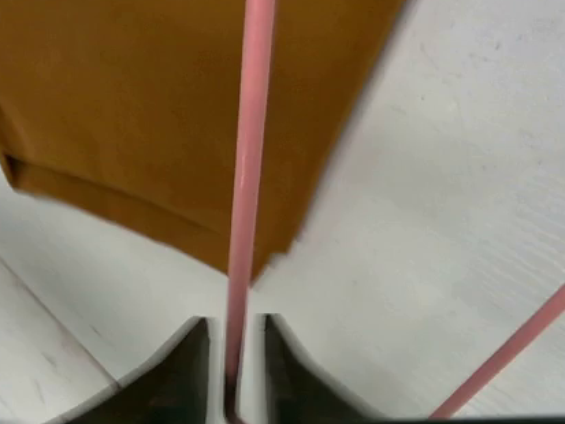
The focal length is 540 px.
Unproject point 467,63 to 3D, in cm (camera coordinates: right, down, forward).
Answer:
(7.6, -6.1, 23.4)

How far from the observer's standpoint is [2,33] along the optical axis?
1.203ft

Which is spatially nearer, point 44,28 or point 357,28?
point 357,28

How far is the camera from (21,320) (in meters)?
0.393

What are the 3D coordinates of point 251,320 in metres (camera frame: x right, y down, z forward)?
(-0.017, 0.058, 0.283)

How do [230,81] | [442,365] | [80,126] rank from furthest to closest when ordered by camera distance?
[80,126] → [230,81] → [442,365]

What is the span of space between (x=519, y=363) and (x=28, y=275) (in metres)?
0.334

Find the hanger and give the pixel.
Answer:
(255, 89)

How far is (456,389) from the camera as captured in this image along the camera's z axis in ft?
0.741

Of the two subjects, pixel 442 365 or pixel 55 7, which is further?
pixel 55 7

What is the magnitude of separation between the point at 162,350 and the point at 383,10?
0.218 m

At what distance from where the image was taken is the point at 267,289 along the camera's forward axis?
27.9 centimetres

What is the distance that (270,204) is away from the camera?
262mm

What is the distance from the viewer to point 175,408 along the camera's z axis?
81 millimetres

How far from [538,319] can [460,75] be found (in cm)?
10.4

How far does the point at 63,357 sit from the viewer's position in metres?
0.364

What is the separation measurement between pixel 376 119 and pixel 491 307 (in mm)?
96

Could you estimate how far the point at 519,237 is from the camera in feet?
0.715
